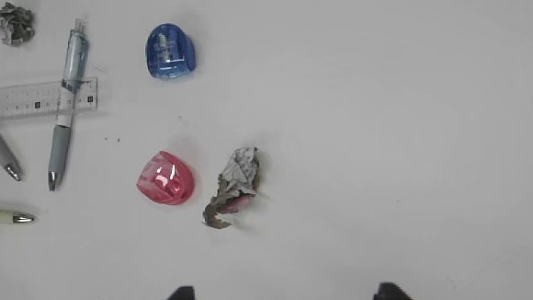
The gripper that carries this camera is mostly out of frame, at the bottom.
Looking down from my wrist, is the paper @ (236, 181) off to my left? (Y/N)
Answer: Y
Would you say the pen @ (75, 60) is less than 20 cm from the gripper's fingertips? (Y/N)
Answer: N
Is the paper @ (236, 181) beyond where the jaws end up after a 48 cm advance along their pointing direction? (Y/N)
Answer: N
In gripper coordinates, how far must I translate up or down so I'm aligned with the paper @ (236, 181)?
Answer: 5.3 cm down
